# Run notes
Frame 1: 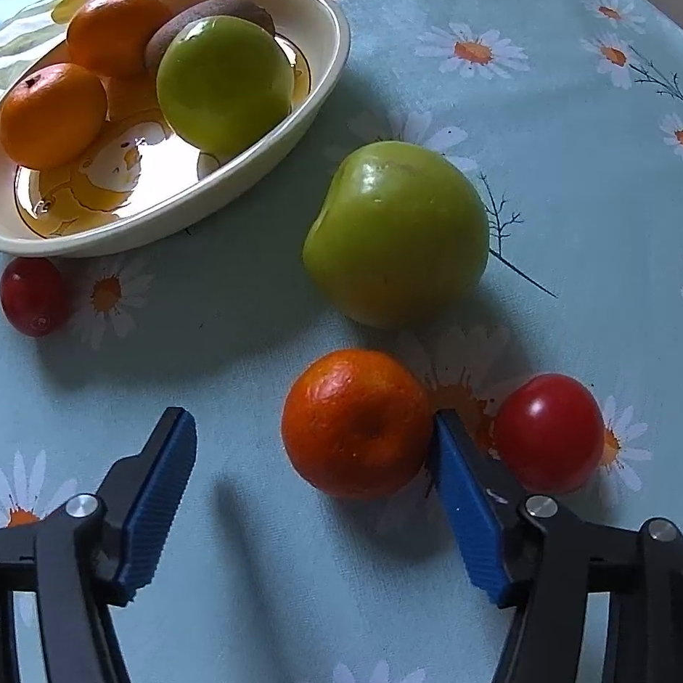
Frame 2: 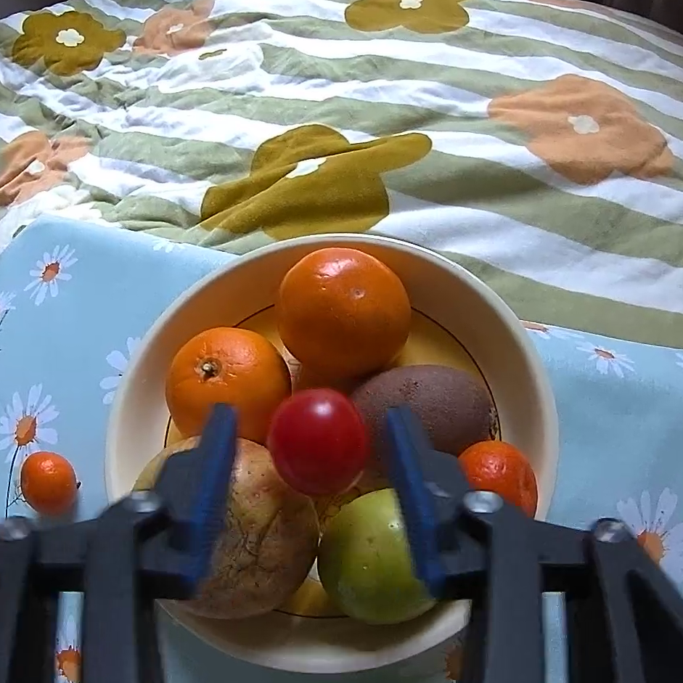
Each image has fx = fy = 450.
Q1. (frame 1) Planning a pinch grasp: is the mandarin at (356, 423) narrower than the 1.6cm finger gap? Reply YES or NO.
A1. NO

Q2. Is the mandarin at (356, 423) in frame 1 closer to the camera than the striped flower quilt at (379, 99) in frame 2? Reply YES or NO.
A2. YES

